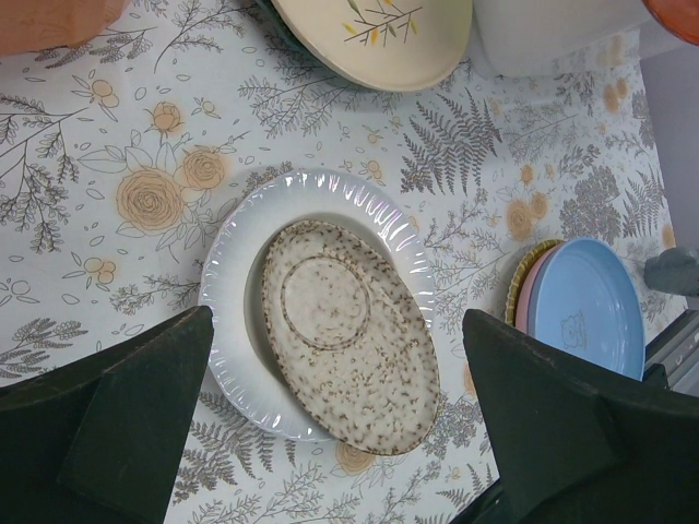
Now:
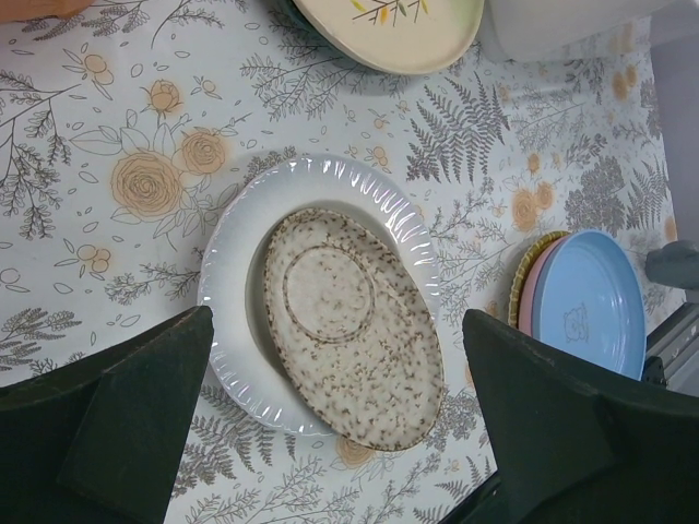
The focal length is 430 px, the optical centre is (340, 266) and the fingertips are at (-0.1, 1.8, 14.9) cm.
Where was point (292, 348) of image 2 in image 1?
[290, 354]
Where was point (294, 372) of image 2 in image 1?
[292, 378]
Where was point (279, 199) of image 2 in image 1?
[275, 212]
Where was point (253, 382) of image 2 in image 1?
[253, 388]
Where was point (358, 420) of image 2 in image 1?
[356, 425]
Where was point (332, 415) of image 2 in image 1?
[330, 420]
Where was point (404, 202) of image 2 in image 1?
[397, 213]
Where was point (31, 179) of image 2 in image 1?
[41, 196]
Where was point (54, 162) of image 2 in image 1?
[63, 180]
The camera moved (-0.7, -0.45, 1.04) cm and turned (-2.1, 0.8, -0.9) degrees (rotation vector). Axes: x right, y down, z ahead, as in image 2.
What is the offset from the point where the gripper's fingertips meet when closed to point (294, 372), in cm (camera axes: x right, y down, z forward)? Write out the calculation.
Match in image 1: (292, 378)
Lens distortion: small
Without the rotation = (292, 378) rotated by (2.1, -0.8, 0.9) degrees = (285, 361)
Disparity in y = 361 - 372 = -11 px
Pixels from centre = 361 - 266 = 95 px
Depth = (focal length * move down - pixels from centre * move ahead) / disparity = (430 * (-0.45) - 95 * 1.04) / (-11) = (-193.5 - 98.8) / (-11) = -292.3 / (-11) = 26.6 cm
Right of the camera = (x - centre x) * depth / focal length = (294 - 340) * 26.6 / 430 = -2.8 cm
Down from the camera = (y - centre y) * depth / focal length = (372 - 266) * 26.6 / 430 = 6.6 cm
From the fingertips = (right, down, depth) - fingertips = (-2.8, 6.6, 26.6) - (-0.1, 1.8, 14.9) = (-2.7, 4.8, 11.7) cm
Would closing now pinch that exact spot? no
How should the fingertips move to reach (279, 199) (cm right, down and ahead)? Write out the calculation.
Match in image 1: (275, 212)
Lens distortion: small, but the point shifts too little to triangulate reliably
Depth ≈ 26.4 cm
Right of the camera = (x - centre x) * depth / focal length = (279 - 340) * 26.4 / 430 = -3.7 cm
Down from the camera = (y - centre y) * depth / focal length = (199 - 266) * 26.4 / 430 = -4.1 cm
From the fingertips = (right, down, depth) - fingertips = (-3.7, -4.1, 26.4) - (-0.1, 1.8, 14.9) = (-3.6, -5.9, 11.5) cm
Would closing now pinch that exact spot? no
